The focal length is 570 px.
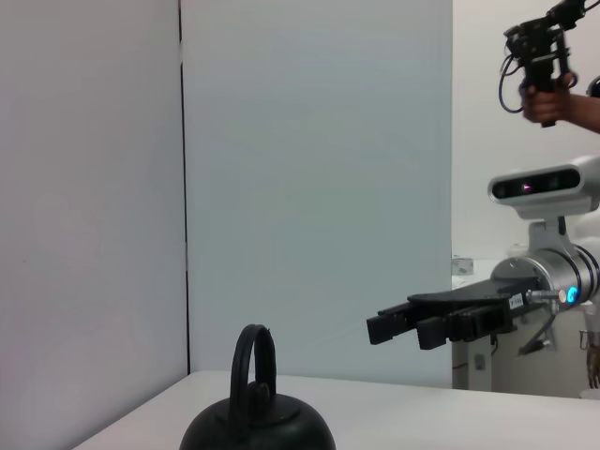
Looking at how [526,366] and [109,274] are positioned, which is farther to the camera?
[526,366]

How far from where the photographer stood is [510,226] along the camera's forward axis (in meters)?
2.272

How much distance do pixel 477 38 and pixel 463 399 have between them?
185.6 cm

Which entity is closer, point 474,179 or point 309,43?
point 309,43

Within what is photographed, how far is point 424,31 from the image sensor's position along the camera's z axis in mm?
790

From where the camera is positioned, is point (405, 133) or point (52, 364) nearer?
point (52, 364)

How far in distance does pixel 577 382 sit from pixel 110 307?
6.137ft

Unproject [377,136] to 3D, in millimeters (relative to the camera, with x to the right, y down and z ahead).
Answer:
(120, -131, 818)

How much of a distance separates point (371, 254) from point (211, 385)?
30.3 cm

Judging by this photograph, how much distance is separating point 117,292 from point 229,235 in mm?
215

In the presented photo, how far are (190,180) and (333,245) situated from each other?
9.81 inches

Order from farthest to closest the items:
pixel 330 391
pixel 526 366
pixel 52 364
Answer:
1. pixel 526 366
2. pixel 330 391
3. pixel 52 364

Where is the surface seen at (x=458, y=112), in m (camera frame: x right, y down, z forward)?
(0.654, -0.457, 2.272)

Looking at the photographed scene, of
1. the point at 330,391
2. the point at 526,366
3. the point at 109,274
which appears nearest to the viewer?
the point at 109,274

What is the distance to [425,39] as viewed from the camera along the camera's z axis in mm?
791

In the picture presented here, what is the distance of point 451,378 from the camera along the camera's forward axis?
81.9 cm

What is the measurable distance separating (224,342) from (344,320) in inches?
7.75

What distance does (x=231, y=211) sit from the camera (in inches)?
34.95

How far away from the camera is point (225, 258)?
0.895 metres

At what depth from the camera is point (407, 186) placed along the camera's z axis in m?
0.813

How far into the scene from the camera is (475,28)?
88.95 inches

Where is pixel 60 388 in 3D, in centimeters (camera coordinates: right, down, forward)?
(-25.4, 17.6, 62.8)

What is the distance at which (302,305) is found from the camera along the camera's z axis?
868 mm
